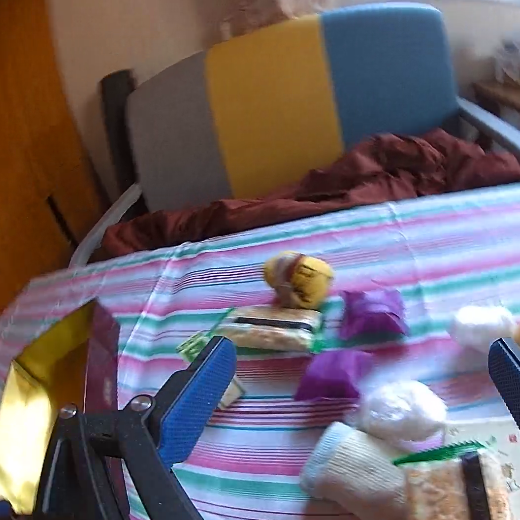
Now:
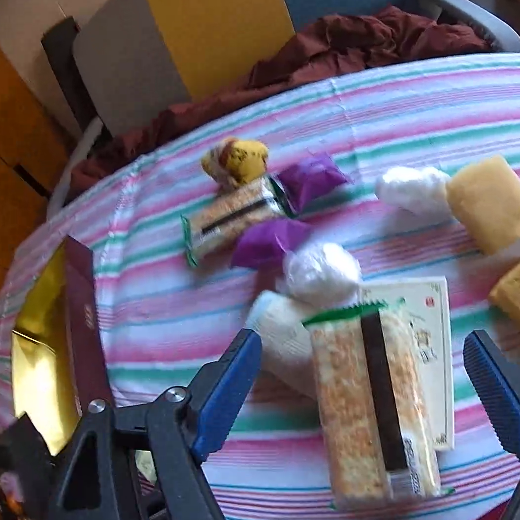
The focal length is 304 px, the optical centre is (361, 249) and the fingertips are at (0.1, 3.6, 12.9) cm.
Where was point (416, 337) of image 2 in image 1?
[502, 471]
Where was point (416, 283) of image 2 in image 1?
[501, 422]
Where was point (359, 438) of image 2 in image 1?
out of view
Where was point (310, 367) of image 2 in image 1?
[393, 501]
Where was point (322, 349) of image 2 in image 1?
[418, 488]
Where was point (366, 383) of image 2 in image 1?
[465, 517]
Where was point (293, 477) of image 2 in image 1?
out of view
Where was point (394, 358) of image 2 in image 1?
[491, 492]
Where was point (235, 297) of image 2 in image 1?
[288, 418]
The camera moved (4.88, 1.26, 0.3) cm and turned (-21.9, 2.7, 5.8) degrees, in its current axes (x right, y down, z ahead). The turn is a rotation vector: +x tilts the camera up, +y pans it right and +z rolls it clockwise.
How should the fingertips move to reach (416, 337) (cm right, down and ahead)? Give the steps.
Match in image 1: (502, 471)
Lens distortion: too large to triangulate
Estimated depth ≈ 15.4 cm
Right of the camera ≈ 2.9 cm
Down from the camera ≈ 4.6 cm
From the fingertips = (right, down, depth) - fingertips = (2.9, 4.6, 15.4) - (0.1, 3.6, 12.9) = (2.8, 1.0, 2.5) cm
Between the fingers? no
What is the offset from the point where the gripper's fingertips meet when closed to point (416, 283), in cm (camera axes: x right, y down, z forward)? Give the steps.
Match in image 1: (501, 422)
Lens distortion: too large to triangulate
Estimated depth ≈ 16.8 cm
Right of the camera = (x - centre x) · depth / focal length = (416 - 361) · 16.8 / 304 = 3.0 cm
Down from the camera = (y - centre y) · depth / focal length = (283 - 249) · 16.8 / 304 = 1.9 cm
From the fingertips = (right, down, depth) - fingertips = (3.0, 1.9, 16.8) - (0.1, 3.6, 12.9) = (2.9, -1.7, 3.9) cm
Between the fingers? no
